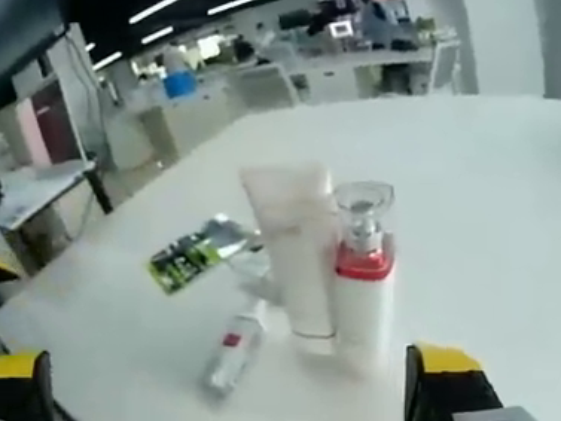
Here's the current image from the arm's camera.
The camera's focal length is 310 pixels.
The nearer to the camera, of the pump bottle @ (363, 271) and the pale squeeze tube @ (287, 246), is the pump bottle.
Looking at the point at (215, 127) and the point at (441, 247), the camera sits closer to the point at (441, 247).
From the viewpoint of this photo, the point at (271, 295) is 35.8 cm away.
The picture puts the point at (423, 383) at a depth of 7.6 cm.
